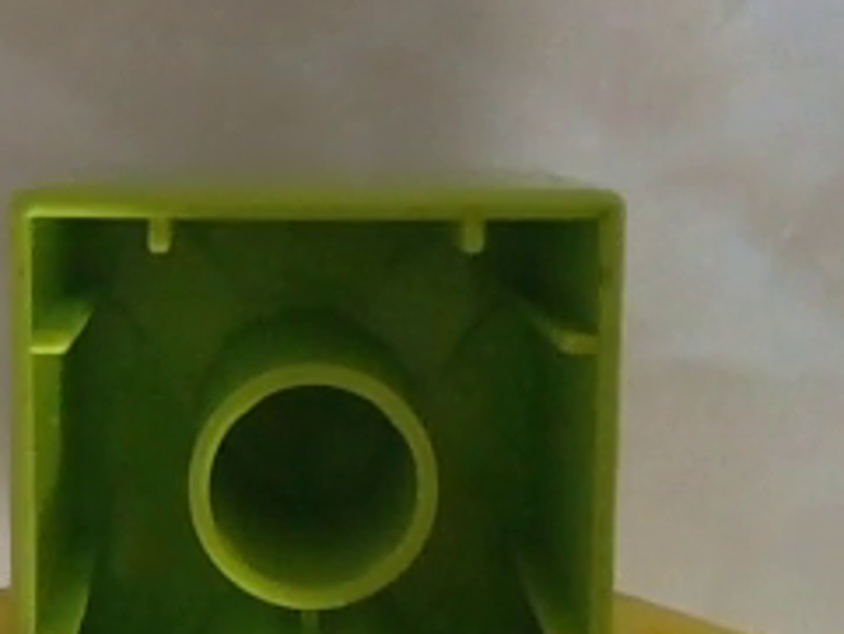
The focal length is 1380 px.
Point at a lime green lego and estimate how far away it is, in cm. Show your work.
Pixel: (313, 446)
Endpoints: (15, 579), (607, 579)
Apparent span = 607 - 15 = 592 px
Actual span ≈ 3.0 cm
Distance from the camera = focal length × actual span / apparent span = 1380 × 3.0 / 592 = 7.0 cm
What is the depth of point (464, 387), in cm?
7.5
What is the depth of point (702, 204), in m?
0.10
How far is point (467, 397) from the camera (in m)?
0.07
